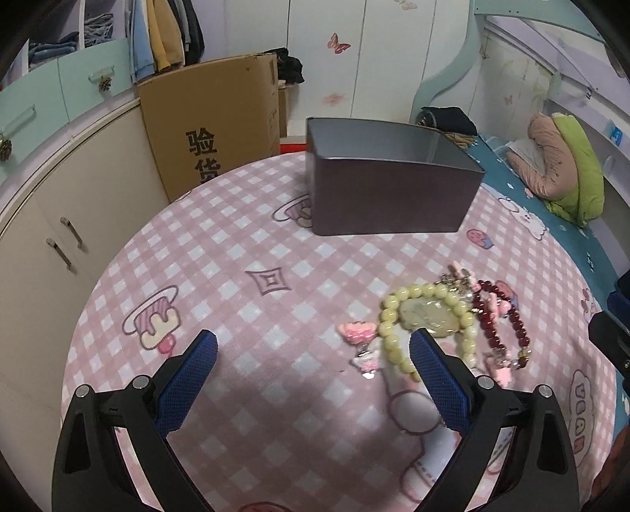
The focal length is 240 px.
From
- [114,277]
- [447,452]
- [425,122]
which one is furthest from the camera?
[425,122]

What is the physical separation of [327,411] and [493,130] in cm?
200.6

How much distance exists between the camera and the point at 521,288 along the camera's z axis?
0.166 metres

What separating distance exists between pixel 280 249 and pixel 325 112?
1.420 meters

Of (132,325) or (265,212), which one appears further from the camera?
(265,212)

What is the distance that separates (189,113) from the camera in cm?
59.7

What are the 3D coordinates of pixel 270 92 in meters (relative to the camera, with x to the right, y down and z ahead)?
(-0.156, -0.581, 0.665)

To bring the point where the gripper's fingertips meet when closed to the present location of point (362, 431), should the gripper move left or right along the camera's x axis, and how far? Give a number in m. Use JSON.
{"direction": "right", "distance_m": 0.024}

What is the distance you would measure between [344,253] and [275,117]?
0.841 m

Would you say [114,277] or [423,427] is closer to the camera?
[423,427]

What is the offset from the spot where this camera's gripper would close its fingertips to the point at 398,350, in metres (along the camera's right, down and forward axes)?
(0.048, 0.016, 0.001)

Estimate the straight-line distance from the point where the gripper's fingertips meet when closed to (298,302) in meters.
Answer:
0.030

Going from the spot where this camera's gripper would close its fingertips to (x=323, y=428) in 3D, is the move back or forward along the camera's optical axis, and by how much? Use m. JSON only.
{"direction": "back", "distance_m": 0.023}

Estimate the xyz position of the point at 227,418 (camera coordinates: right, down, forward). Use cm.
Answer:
(-4.8, 8.4, 10.7)

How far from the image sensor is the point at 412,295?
15.1 cm

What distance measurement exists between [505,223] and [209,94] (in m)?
0.799

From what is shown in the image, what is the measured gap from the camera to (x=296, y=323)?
0.147 metres

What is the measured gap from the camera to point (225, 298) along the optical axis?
155 millimetres

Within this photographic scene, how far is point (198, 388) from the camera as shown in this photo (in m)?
0.085

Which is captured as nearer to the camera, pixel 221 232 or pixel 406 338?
pixel 406 338

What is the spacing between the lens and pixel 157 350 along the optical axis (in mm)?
127

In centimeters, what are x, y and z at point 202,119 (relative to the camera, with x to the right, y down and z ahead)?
(-36.9, -46.9, 62.3)

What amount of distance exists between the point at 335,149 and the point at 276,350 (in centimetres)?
19.6

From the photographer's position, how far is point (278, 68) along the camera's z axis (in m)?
0.845

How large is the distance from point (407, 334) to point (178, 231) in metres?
0.204

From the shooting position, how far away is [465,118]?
1.033 metres

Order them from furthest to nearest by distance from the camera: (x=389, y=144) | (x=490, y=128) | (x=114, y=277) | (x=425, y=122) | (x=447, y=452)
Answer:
(x=490, y=128)
(x=425, y=122)
(x=389, y=144)
(x=114, y=277)
(x=447, y=452)
